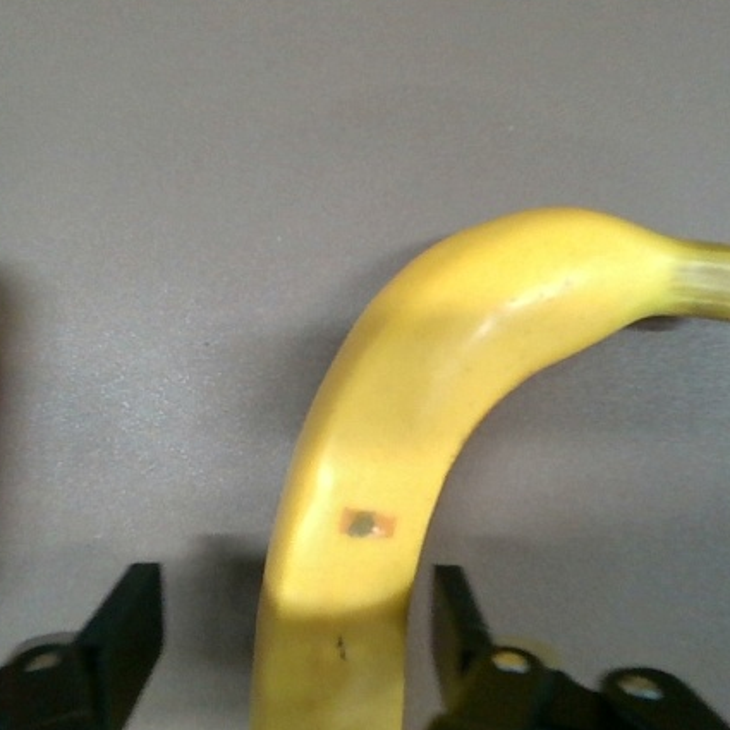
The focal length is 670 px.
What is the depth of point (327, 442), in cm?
14.3
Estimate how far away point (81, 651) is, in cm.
11.8
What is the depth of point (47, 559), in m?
0.183
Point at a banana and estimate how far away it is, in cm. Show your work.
Pixel: (512, 294)
Opposite edges: (251, 701), (633, 224)
Span in the image = √((633 − 251)² + (701 − 224)²) = 611 px
Real span ≈ 13.9 cm
Depth = focal length × real span ÷ span in the image = 670 × 13.9 ÷ 611 = 15.2 cm
